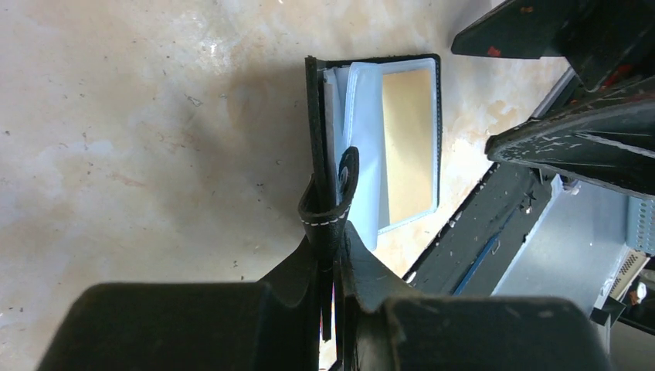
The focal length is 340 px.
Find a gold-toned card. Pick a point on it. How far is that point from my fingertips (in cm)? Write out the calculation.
Where the fingertips would meet: pixel (332, 229), depth ≈ 14.9 cm
Gold-toned card: pixel (409, 132), depth ≈ 18.9 cm
Ahead = object depth - fingertip depth = 18.9 - 14.9 = 4.0 cm
Right of the fingertips ≈ 4.4 cm
Down from the fingertips ≈ -4.9 cm
Distance = sqrt(ahead^2 + right^2 + down^2) = sqrt(4.0^2 + 4.4^2 + (-4.9)^2) = 7.7 cm
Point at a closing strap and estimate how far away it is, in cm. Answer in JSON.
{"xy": [340, 182], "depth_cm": 11.6}
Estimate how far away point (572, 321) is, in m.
0.033
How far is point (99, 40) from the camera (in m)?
0.109
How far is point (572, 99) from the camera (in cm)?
35.0
